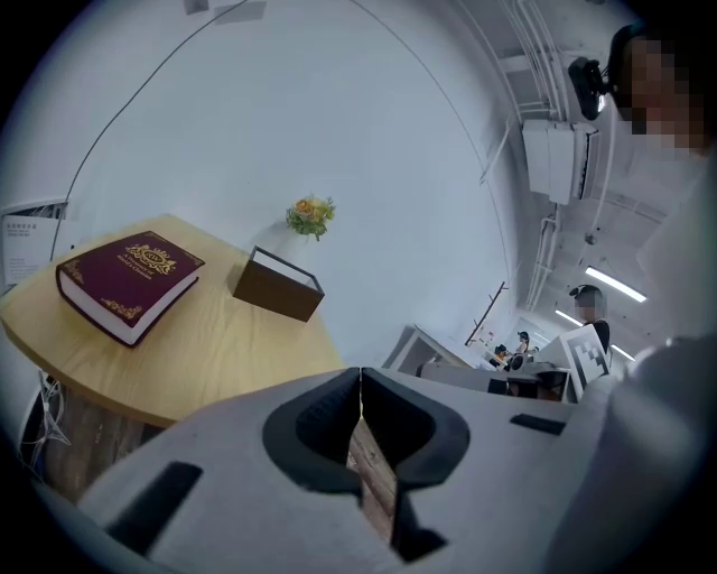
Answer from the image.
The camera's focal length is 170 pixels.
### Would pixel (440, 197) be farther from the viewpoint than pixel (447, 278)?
Nope.

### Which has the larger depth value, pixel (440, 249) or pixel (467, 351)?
Pixel (467, 351).

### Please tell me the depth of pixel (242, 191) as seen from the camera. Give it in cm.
47.7 centimeters.

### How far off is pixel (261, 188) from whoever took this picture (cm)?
50.6 centimeters.

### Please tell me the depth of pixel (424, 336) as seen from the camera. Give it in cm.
119.6 centimeters.

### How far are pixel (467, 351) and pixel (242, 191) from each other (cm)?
190.3 centimeters.

